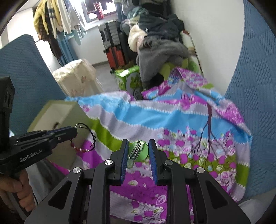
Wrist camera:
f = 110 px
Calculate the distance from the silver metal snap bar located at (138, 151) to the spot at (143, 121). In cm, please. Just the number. 20.0
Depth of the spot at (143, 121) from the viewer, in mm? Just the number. 311
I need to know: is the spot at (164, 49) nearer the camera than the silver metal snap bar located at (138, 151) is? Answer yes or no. No.
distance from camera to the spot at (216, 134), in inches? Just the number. 9.5
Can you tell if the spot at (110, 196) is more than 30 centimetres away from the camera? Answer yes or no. No.
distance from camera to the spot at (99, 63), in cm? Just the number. 208.7
